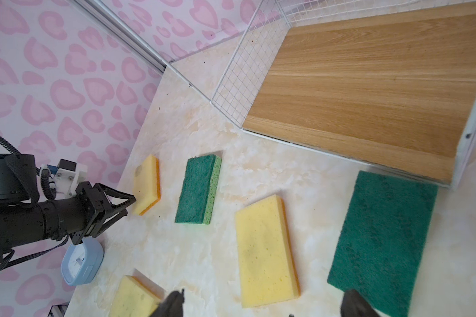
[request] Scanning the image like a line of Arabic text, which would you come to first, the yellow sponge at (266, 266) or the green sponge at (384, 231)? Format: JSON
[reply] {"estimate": "the green sponge"}
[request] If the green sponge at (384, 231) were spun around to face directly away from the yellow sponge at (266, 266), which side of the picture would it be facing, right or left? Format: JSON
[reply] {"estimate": "right"}
